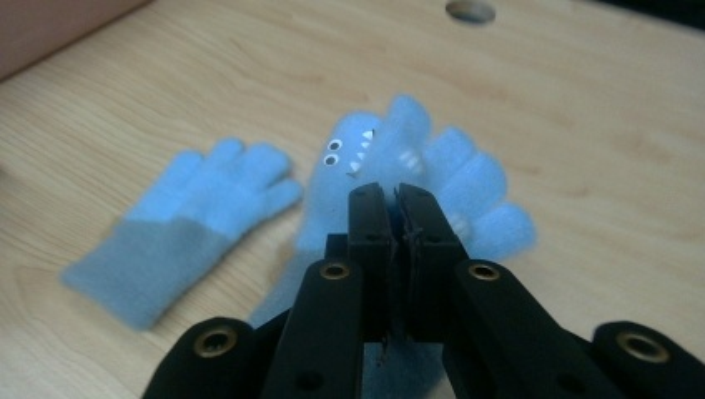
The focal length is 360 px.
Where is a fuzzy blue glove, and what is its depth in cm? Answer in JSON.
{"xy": [216, 193], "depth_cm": 21.5}
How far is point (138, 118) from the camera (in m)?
0.262
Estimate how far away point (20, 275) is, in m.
0.197
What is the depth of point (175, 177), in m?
0.227
